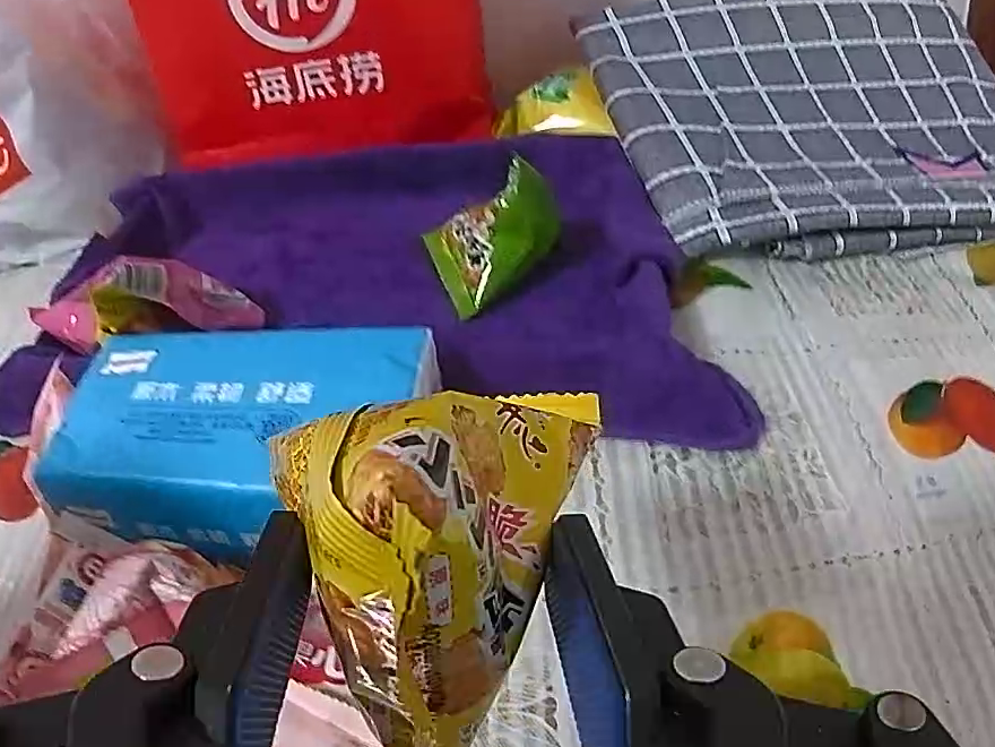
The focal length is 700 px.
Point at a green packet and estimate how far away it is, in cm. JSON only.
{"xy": [485, 246], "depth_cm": 35.8}
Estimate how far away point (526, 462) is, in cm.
11.2
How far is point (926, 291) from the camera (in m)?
0.331
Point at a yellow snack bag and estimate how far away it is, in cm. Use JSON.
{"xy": [429, 501], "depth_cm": 9.5}
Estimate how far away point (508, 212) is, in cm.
35.3
